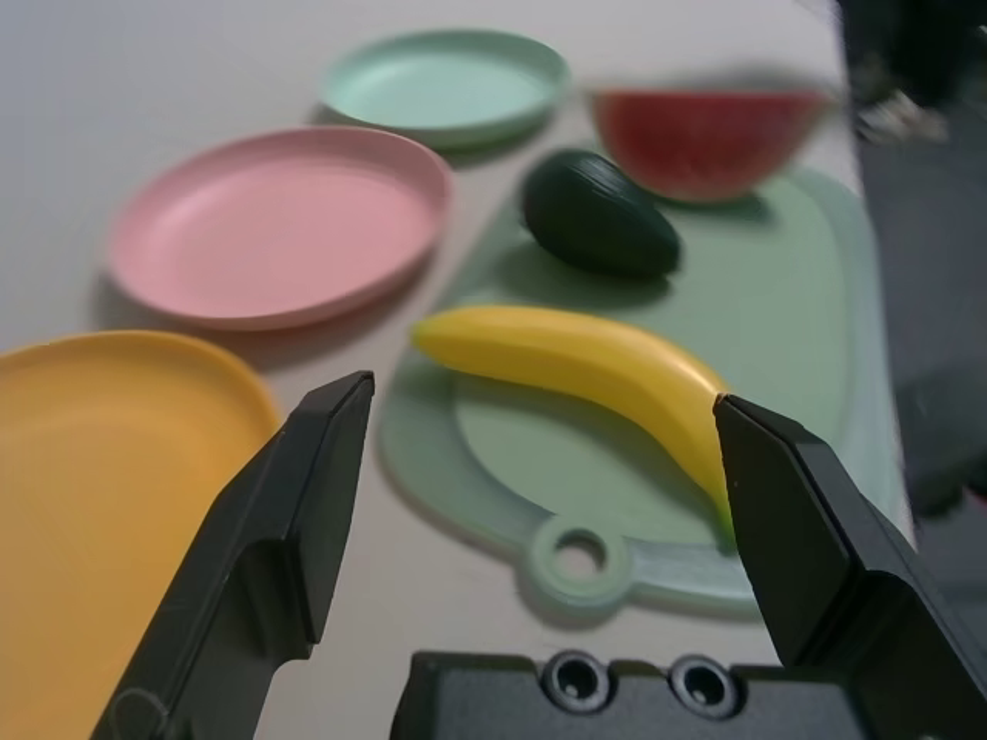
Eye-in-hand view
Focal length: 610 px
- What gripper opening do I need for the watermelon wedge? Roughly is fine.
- 59 millimeters
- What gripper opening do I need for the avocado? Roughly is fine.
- 48 millimeters
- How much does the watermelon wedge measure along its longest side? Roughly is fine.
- 104 millimeters
